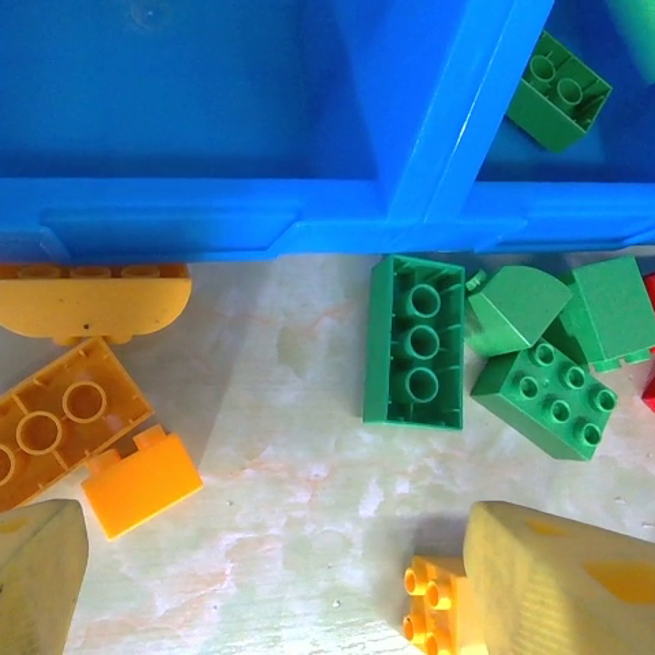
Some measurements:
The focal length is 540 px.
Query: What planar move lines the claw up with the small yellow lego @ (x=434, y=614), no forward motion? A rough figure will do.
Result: Shift 2 inches right and 4 inches down.
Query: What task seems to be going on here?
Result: Sorting toy bricks by colour
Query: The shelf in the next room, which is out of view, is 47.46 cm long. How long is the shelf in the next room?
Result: The shelf in the next room is 47.46 cm long.
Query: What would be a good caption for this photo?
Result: A gripper's view of colourful toy bricks scattered beside a divided container.
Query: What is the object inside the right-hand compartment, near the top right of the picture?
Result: It is a green toy building brick lying with its hollow underside showing.
